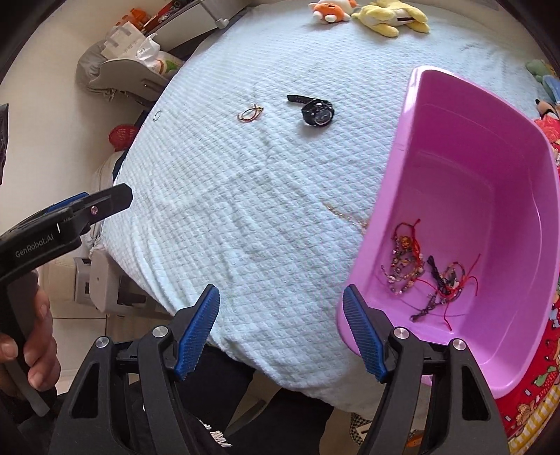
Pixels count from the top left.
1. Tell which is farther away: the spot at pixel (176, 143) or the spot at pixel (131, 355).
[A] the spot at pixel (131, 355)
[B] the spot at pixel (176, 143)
B
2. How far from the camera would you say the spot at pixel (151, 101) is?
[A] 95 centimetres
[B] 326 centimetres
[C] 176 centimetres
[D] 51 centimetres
A
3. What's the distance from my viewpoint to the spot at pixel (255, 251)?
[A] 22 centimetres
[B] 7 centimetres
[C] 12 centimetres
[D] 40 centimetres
D
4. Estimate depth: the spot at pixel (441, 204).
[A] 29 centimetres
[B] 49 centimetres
A
